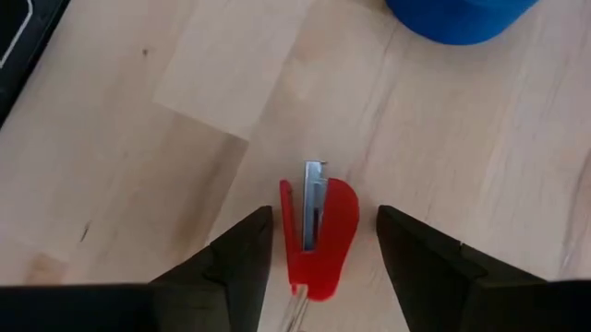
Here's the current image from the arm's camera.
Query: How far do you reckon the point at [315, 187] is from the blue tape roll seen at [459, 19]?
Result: About 3.3 inches.
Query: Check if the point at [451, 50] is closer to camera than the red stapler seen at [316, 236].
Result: No.
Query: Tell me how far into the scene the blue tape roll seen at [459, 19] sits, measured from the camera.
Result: About 4.4 inches.
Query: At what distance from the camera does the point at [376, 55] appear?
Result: About 4.9 inches.
